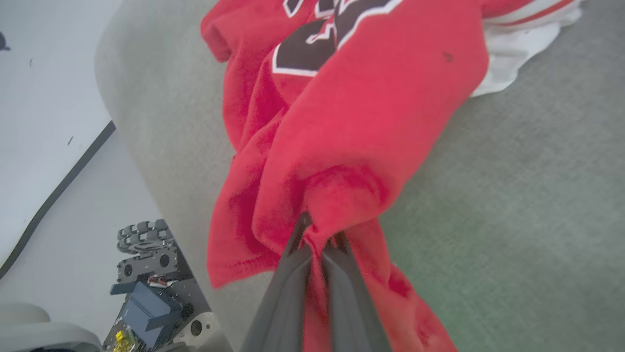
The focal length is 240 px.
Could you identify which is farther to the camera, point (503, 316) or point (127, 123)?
point (127, 123)

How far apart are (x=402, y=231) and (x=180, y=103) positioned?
0.237 meters

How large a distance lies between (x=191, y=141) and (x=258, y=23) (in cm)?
12.5

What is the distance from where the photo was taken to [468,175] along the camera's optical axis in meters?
0.136

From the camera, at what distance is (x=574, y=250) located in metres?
0.113

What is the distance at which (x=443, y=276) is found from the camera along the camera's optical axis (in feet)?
0.432

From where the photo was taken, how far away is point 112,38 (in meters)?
0.335

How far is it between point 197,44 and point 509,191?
289mm

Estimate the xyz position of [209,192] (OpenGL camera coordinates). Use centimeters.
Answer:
(-9.0, -1.6, -21.1)

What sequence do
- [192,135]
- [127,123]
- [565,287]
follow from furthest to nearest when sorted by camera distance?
[127,123], [192,135], [565,287]

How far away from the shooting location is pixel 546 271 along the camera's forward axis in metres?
0.116

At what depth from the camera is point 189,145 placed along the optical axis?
230 millimetres

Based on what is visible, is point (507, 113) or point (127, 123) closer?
point (507, 113)

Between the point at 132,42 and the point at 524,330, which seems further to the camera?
the point at 132,42

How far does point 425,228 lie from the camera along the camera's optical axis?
0.139m

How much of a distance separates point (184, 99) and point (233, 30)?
0.106 metres

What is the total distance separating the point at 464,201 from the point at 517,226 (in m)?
0.027

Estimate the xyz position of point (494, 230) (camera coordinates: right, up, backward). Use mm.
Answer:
(97, -30, -127)

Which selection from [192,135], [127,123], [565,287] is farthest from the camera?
[127,123]

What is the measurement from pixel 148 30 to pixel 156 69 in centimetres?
7.0

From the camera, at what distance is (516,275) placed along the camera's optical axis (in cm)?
12.0

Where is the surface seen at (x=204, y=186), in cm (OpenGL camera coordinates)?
(-9.6, -1.1, -21.4)

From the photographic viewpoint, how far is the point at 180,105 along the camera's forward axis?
243mm
